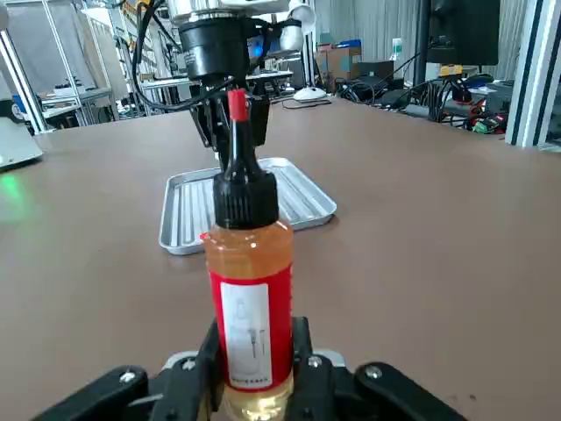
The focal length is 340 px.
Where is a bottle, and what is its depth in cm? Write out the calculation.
Location: (248, 246)
Edge pixels: (206, 255), (291, 255)
Size in pixels = 291 − 206 = 85 px
Real size ≈ 2.9 cm
Distance from the camera = focal length × real size / size in pixels = 340 × 2.9 / 85 = 11.6 cm
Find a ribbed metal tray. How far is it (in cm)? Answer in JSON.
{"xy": [188, 214], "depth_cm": 43.3}
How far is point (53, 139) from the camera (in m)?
1.168
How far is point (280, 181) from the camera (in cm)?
50.6
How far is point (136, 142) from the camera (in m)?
0.933
